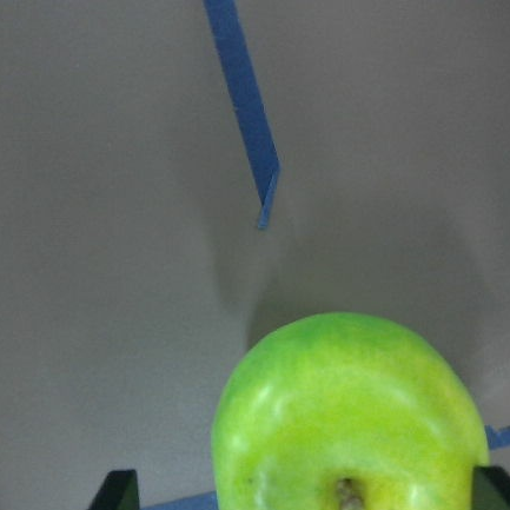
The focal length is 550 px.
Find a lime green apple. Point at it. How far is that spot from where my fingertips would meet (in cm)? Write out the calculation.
Where the fingertips would meet: at (300, 479), depth ≈ 16.0 cm
Lime green apple: at (348, 436), depth ≈ 14.4 cm
Ahead = object depth - fingertip depth = 14.4 - 16.0 = -1.6 cm
Right of the fingertips ≈ 1.1 cm
Down from the fingertips ≈ -1.7 cm
Total distance = sqrt(ahead^2 + right^2 + down^2) = sqrt((-1.6)^2 + 1.1^2 + (-1.7)^2) = 2.6 cm
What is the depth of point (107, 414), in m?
0.214
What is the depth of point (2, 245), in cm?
20.3
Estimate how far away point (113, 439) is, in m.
0.216
